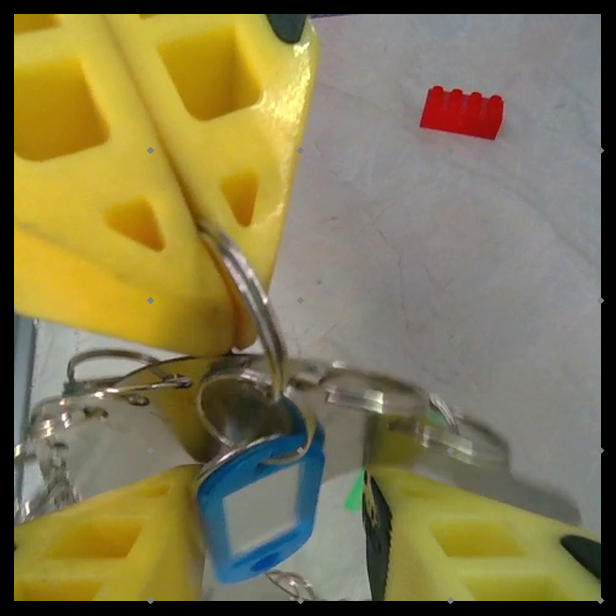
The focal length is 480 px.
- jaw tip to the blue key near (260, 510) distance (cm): 0.7
